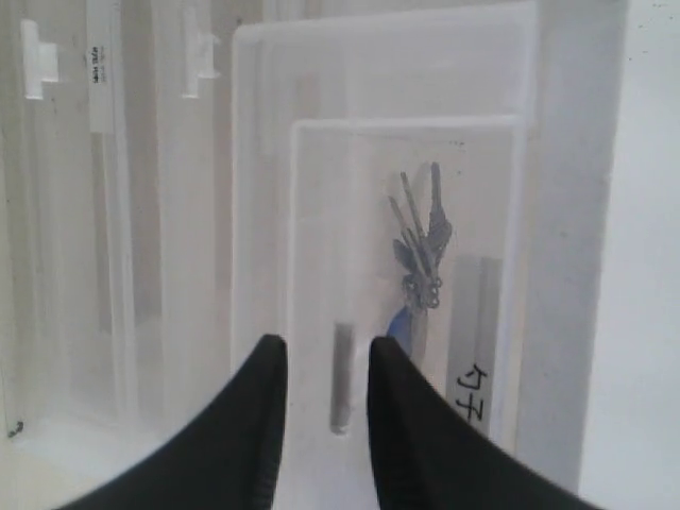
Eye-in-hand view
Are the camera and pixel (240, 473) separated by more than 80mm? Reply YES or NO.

NO

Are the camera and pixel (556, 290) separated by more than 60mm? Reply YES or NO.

YES

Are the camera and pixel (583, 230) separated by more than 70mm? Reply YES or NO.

YES

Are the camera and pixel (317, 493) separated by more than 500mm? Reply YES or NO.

NO

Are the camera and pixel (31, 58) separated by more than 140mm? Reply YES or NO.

YES

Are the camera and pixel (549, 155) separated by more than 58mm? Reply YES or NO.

YES

